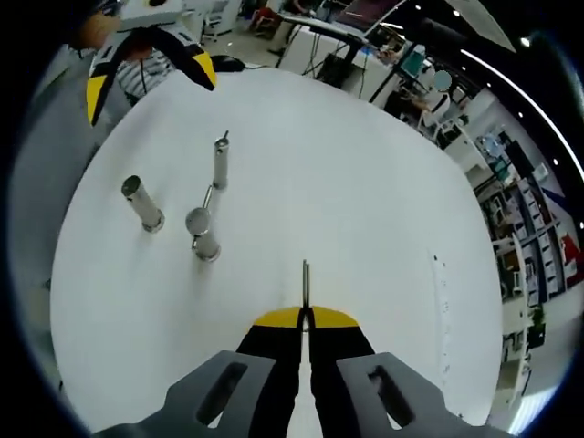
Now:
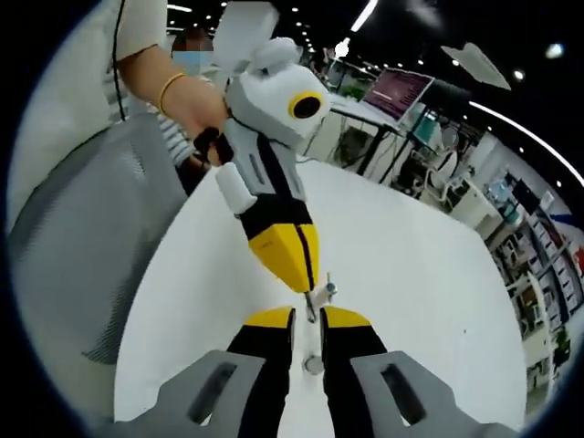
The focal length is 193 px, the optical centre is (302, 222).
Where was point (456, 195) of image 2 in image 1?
[446, 139]
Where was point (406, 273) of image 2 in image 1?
[358, 167]
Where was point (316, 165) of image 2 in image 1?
[268, 71]
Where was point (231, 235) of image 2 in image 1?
[159, 128]
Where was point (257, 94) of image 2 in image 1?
out of view
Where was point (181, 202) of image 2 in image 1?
[125, 114]
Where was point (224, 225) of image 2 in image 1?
[156, 122]
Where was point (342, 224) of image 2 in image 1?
[282, 113]
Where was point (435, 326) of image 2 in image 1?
[396, 236]
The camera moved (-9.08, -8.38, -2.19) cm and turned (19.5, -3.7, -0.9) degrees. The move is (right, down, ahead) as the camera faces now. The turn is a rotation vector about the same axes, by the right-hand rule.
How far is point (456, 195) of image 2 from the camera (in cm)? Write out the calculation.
In image 1: (446, 139)
Lens distortion: too large to triangulate
Estimated depth ≈ 263.9 cm
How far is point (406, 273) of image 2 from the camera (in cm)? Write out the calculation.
In image 1: (358, 167)
Lens distortion: too large to triangulate
Estimated depth ≈ 33.1 cm
